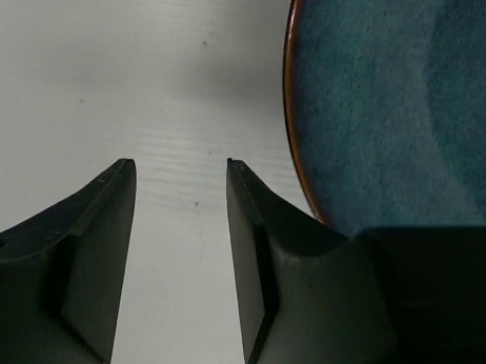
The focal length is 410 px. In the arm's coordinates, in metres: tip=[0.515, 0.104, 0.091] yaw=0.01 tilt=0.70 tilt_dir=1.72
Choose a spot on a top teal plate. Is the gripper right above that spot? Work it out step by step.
Top teal plate: pixel (413, 43)
Where the gripper would land: (202, 124)
Gap right in the image ≈ 0.077 m
Gap up in the image ≈ 0.044 m
Image right, in the arm's axes = (cos(yaw), sin(yaw)) = (cos(0.01), sin(0.01)) = (1.000, 0.010)
Image up, in the arm's axes = (-sin(yaw), cos(yaw)) = (-0.010, 1.000)
Move = gap right × image right + gap up × image up = 0.077 × (1.000, 0.010) + 0.044 × (-0.010, 1.000) = (0.077, 0.045) m
New position = tip + move = (0.515, 0.104) + (0.077, 0.045) = (0.592, 0.149) m
Length of the move = √(0.077² + 0.045²) = 0.089 m
Lined up (within 0.02 m)? 0.089 ≥ 0.02, so no
